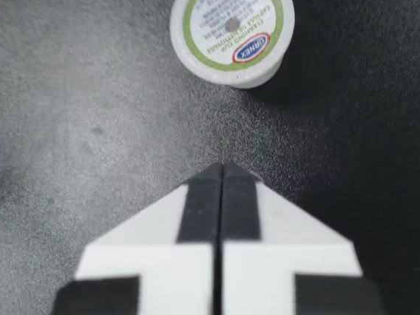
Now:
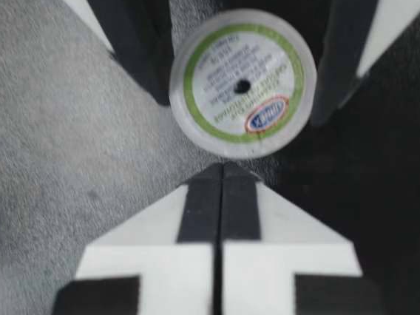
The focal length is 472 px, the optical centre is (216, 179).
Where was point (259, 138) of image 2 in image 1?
[244, 67]
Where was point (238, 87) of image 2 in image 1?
[228, 25]
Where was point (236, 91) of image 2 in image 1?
[226, 28]
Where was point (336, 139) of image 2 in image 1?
[312, 83]
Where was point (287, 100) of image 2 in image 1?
[268, 36]
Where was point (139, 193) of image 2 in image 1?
[138, 127]
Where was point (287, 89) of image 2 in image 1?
[269, 26]
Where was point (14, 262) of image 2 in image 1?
[22, 187]
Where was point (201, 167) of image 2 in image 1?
[194, 105]
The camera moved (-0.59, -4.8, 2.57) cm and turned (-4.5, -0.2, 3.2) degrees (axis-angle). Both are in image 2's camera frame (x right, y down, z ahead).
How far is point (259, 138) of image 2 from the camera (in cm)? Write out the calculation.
Same point in image 1: (244, 67)
Lens distortion: small
Without the rotation = (244, 67) rotated by (4.5, 0.2, -3.2) degrees = (239, 26)
Parallax in y = 26 − 138 = -112 px
Pixels from centre = 26 − 179 = -153 px
Depth = (focal length × move down − pixels from centre × move ahead) ÷ parallax = (472 × (-4.8) − (-153) × 2.57) ÷ (-112) = (-2265.6 − (-393.21)) ÷ (-112) = -1872.39 ÷ (-112) = 16.7 cm
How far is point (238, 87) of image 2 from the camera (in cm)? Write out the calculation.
Same point in image 1: (228, 25)
Lens distortion: small
Without the rotation = (228, 25) rotated by (4.5, 0.2, -3.2) degrees = (220, -18)
Parallax in y = -18 − 87 = -105 px
Pixels from centre = -18 − 179 = -197 px
Depth = (focal length × move down − pixels from centre × move ahead) ÷ parallax = (472 × (-4.8) − (-197) × 2.57) ÷ (-105) = (-2265.6 − (-506.29)) ÷ (-105) = -1759.31 ÷ (-105) = 16.8 cm
